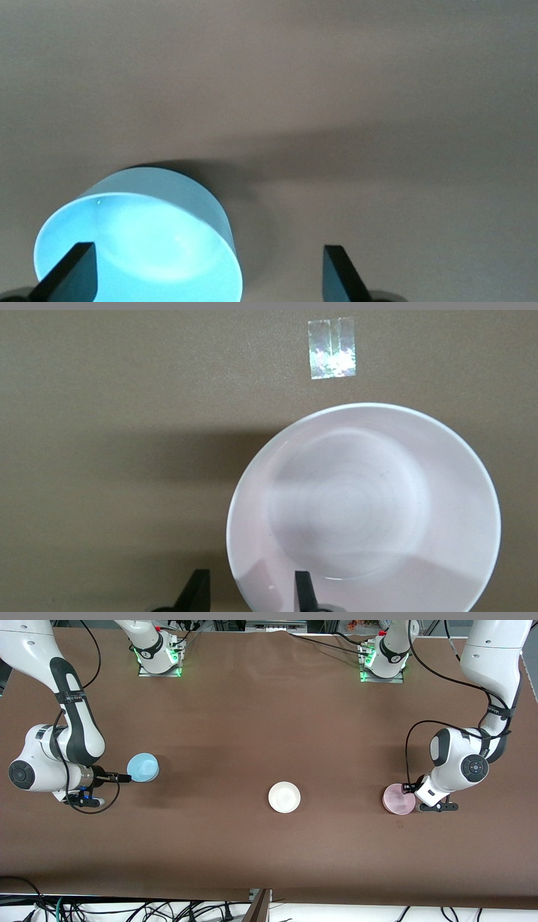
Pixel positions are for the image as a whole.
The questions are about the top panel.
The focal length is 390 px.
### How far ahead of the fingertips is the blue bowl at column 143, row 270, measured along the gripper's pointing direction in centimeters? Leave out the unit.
10.4

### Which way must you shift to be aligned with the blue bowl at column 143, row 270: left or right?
left

